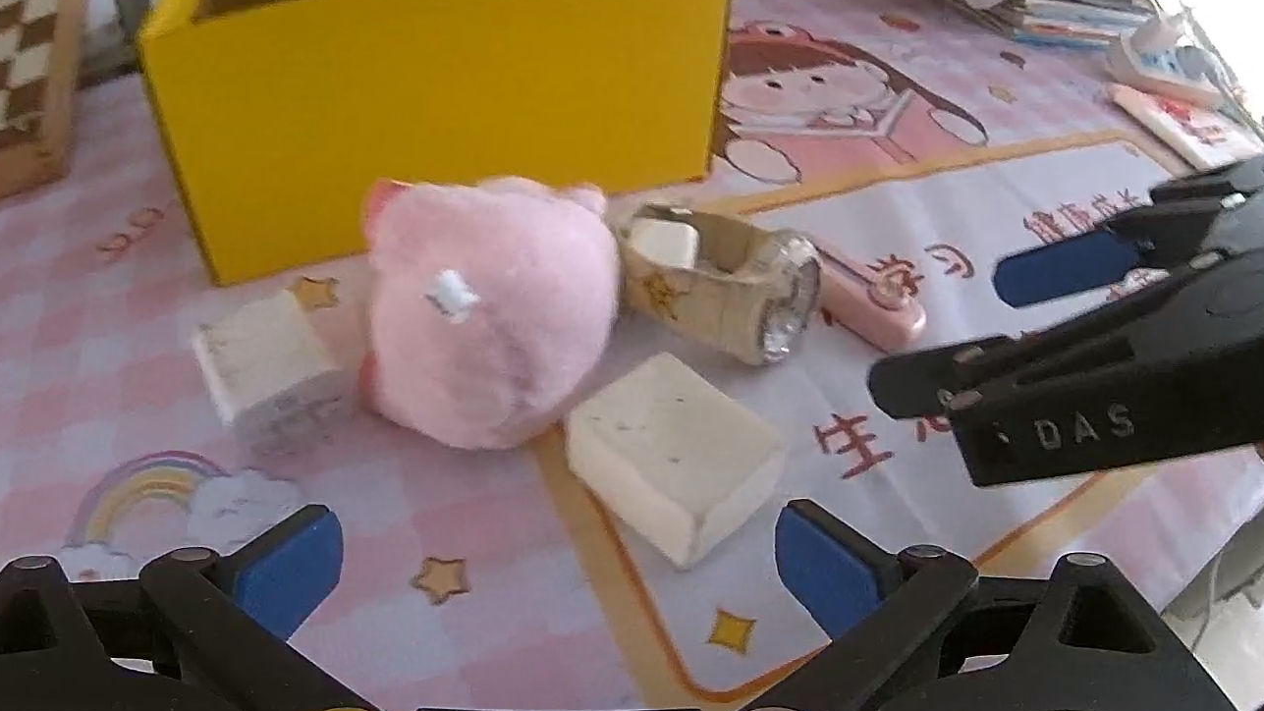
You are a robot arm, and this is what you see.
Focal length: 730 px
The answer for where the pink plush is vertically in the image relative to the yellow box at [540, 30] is down.
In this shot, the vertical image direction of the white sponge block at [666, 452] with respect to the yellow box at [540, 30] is down.
